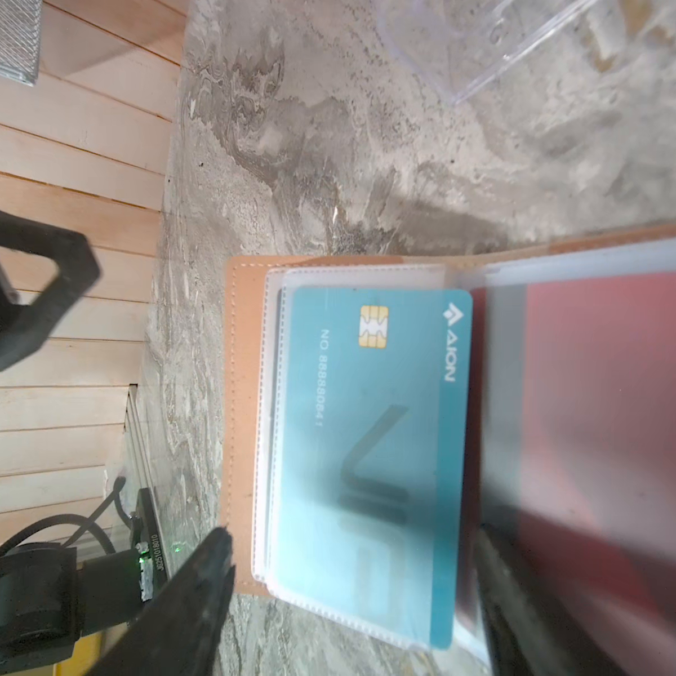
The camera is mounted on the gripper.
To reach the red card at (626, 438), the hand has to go right.
